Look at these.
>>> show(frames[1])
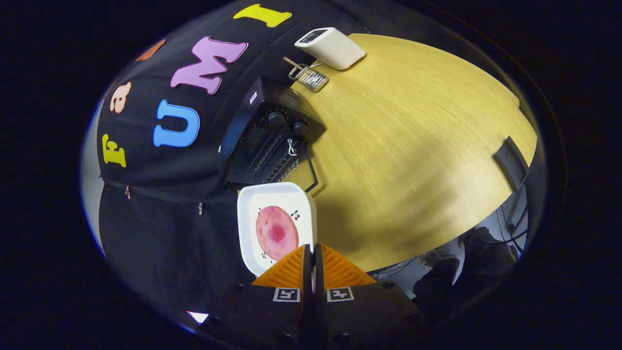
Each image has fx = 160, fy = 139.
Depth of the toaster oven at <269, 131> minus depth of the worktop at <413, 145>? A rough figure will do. Depth-wise, the toaster oven at <269, 131> exceeds the worktop at <413, 145> by 8 centimetres.
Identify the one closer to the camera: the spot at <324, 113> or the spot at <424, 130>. When the spot at <324, 113> and the spot at <424, 130> are compared by distance to the camera, the closer is the spot at <424, 130>.
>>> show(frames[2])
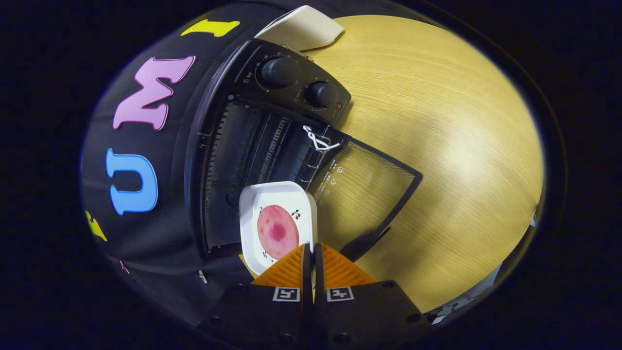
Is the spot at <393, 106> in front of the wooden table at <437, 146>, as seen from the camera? no
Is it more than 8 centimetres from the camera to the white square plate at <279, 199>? yes
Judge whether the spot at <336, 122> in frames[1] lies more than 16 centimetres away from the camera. yes
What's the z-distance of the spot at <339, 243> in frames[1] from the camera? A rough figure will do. The distance from the camera to the spot at <339, 243> in frames[1] is 34 centimetres.
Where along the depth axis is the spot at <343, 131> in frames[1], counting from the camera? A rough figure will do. The z-distance from the camera to the spot at <343, 131> in frames[1] is 37 centimetres.
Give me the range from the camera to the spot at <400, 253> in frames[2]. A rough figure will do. Measured from the camera, the spot at <400, 253> in frames[2] is 18 centimetres away.
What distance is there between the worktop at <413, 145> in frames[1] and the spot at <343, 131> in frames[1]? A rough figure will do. The vector from the worktop at <413, 145> in frames[1] to the spot at <343, 131> in frames[1] has a length of 18 centimetres.
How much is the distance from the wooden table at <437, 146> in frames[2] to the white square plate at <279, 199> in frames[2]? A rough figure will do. The distance from the wooden table at <437, 146> in frames[2] to the white square plate at <279, 199> in frames[2] is 22 centimetres.
